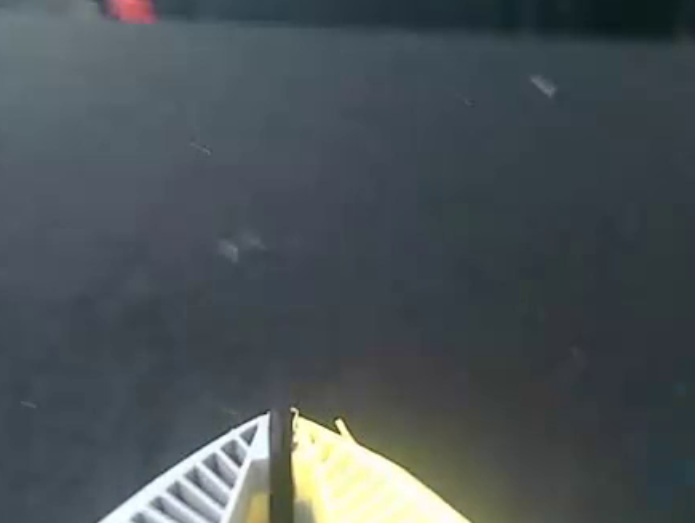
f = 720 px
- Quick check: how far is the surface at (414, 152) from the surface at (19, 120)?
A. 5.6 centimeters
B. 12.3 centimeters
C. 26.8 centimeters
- C
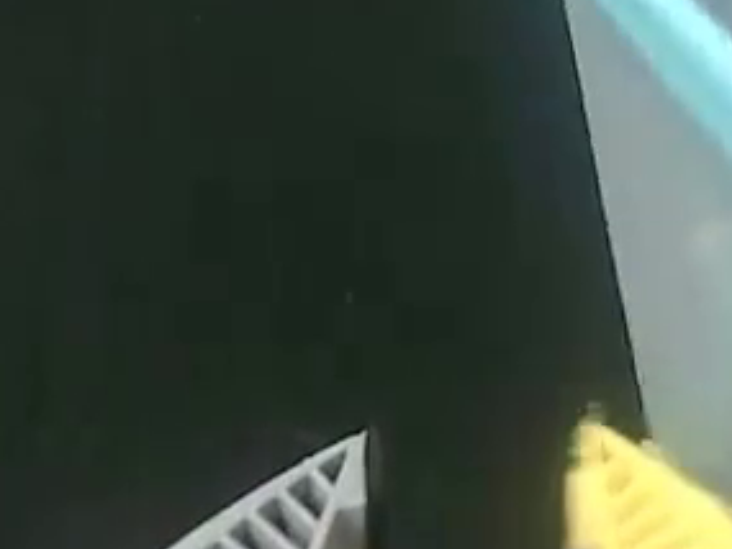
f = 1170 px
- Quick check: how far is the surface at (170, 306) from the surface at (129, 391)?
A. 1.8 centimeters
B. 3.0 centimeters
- B
